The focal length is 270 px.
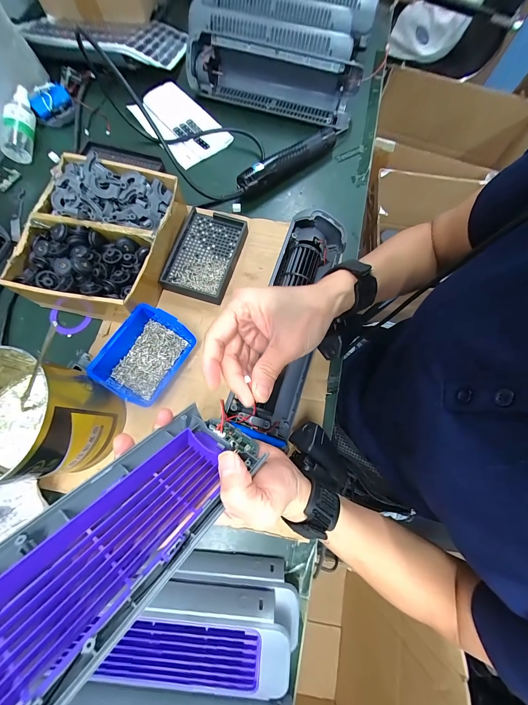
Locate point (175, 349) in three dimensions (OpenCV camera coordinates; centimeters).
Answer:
(-12.0, -0.4, 36.3)

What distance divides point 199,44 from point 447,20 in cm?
137.7

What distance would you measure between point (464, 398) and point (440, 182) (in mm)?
857

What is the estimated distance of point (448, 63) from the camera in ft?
4.10

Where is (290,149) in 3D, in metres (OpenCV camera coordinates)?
(0.044, -0.339, 0.451)

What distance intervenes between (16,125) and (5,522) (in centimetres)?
59.0

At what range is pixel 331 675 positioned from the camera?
0.79 m

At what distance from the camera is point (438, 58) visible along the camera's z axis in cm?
122.1

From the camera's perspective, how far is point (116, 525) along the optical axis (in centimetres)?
17.9

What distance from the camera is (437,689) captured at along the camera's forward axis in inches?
18.51

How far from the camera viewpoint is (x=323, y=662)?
0.80m

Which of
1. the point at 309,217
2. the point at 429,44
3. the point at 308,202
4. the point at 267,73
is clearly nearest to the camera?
the point at 309,217

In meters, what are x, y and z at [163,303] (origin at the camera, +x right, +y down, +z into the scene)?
(-0.149, -0.073, 0.399)

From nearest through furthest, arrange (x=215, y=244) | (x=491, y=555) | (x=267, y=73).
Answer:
(x=491, y=555)
(x=215, y=244)
(x=267, y=73)

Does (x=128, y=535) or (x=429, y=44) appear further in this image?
(x=429, y=44)

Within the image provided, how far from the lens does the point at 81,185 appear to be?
13.83 inches

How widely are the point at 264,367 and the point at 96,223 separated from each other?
304 mm

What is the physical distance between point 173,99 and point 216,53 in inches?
4.42

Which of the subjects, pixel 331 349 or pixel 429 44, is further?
pixel 429 44

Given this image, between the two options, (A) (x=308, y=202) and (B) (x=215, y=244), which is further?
(A) (x=308, y=202)

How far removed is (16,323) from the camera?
0.39 metres

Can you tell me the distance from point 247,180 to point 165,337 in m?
0.28

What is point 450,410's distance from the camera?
8.02 inches
